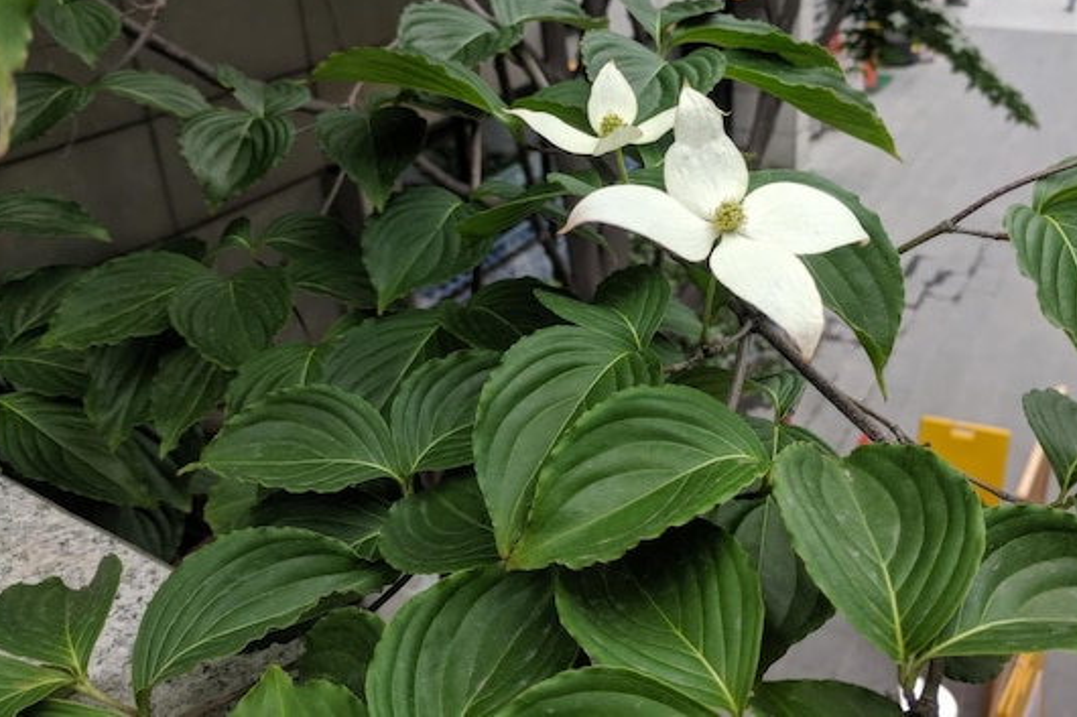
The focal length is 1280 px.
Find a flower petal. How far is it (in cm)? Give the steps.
Position in the image: (647, 218)
Edges: (582, 200), (716, 236)
Apparent size = sqrt((716 - 582)^2 + (236 - 200)^2) = 139 px
Physical size ≈ 4.3 cm
Distance from the camera = focal length * physical size / apparent size = 1280 * 4.3 / 139 = 39.6 cm
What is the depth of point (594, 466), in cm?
36.2
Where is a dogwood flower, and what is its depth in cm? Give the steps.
Position in the image: (734, 222)
Edges: (616, 185), (824, 307)
Apparent size = sqrt((824 - 616)^2 + (307 - 185)^2) = 241 px
Physical size ≈ 7.4 cm
Distance from the camera = focal length * physical size / apparent size = 1280 * 7.4 / 241 = 39.3 cm
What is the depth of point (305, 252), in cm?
66.4
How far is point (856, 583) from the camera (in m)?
0.342
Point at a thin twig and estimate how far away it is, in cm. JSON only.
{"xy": [1059, 165], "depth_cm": 45.2}
